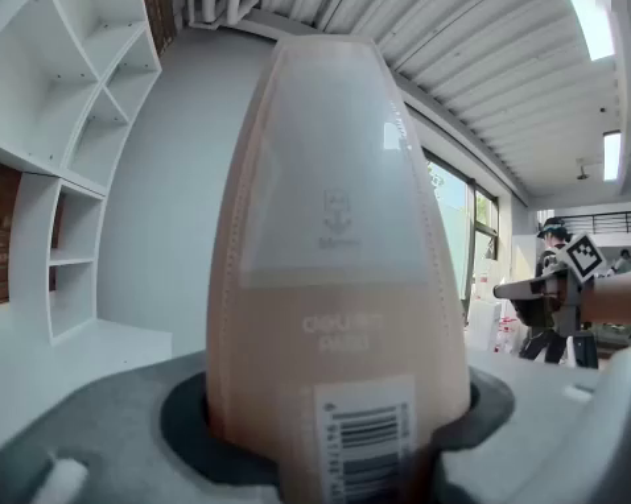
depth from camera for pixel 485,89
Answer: About 115.4 centimeters.
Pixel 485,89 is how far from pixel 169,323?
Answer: About 314.8 centimeters.
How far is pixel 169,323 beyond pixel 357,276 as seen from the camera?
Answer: About 94.3 centimeters.
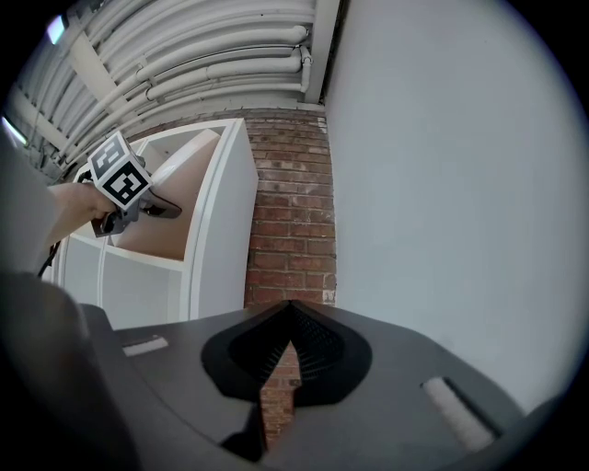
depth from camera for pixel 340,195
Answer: About 48.6 centimeters.
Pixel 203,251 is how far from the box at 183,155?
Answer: About 20.8 centimeters.
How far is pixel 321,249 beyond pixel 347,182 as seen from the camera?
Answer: About 7.0 centimeters.
